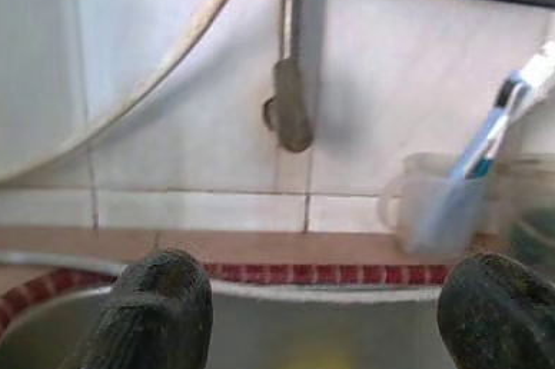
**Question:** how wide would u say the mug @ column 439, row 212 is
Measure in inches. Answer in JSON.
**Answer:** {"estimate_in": 3.3}

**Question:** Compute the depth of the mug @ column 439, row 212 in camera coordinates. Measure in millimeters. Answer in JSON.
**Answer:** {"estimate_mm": 469}

